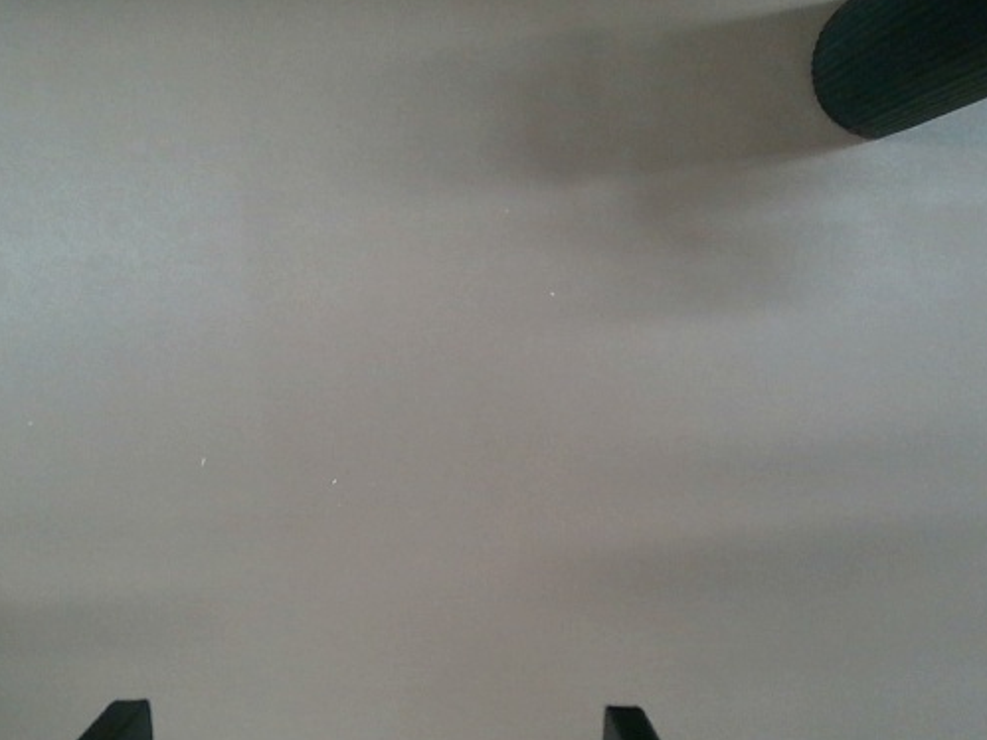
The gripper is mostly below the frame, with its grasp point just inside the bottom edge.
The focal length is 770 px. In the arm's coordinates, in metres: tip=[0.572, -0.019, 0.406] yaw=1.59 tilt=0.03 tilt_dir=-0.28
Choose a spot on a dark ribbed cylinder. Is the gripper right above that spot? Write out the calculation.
Dark ribbed cylinder: pixel (926, 42)
Going straight down, the gripper lands at: (420, 449)
Offset right in the image ≈ 0.266 m
Offset up in the image ≈ 0.228 m
Image right, in the arm's axes = (cos(yaw), sin(yaw)) = (cos(1.59), sin(1.59)) = (-0.019, 1.000)
Image up, in the arm's axes = (-sin(yaw), cos(yaw)) = (-1.000, -0.019)
Move = offset right × image right + offset up × image up = 0.266 × (-0.019, 1.000) + 0.228 × (-1.000, -0.019) = (-0.233, 0.262) m
Goal = tip + move = (0.572, -0.019) + (-0.233, 0.262) = (0.339, 0.243) m
Distance to move = √((-0.233)² + 0.262²) = 0.351 m
Lined up (within 0.02 m)? 0.351 ≥ 0.02, so no
